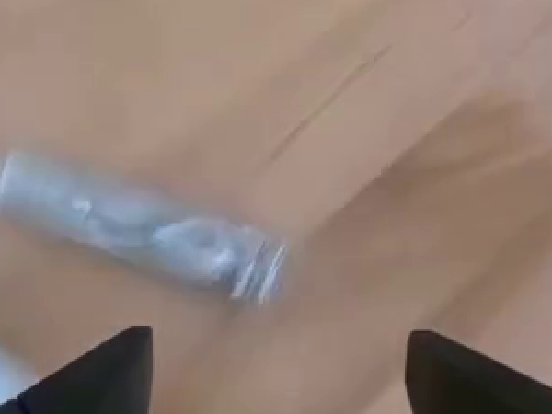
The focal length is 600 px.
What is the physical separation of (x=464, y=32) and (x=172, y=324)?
145mm

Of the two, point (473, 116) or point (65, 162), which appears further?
point (473, 116)

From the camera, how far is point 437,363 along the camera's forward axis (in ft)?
0.302

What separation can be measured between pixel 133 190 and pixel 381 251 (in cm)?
8.0

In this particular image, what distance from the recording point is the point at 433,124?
0.207 metres

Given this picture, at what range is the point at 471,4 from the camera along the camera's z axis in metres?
0.223

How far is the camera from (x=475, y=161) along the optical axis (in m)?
0.211

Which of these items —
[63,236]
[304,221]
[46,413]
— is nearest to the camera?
[46,413]

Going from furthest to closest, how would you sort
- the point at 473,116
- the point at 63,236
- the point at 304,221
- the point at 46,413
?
the point at 473,116, the point at 304,221, the point at 63,236, the point at 46,413

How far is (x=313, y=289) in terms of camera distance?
181 mm

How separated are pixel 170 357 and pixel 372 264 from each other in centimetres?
7.0

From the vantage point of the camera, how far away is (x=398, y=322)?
7.44 inches

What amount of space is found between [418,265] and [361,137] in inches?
1.79

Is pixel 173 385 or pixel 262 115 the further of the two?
pixel 262 115

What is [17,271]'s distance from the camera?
0.152 m

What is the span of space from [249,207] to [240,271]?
0.064 feet

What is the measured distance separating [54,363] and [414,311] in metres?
0.110

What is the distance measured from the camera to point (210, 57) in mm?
183

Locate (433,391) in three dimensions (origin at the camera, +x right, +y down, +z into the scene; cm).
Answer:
(2.5, 2.9, 9.4)

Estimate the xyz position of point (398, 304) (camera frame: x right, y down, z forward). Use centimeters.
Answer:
(3.8, 3.1, 19.0)

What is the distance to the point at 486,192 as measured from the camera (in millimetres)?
210

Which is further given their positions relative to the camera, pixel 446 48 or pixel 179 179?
pixel 446 48

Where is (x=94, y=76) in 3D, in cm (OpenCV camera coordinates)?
(-5.2, -3.7, 17.0)
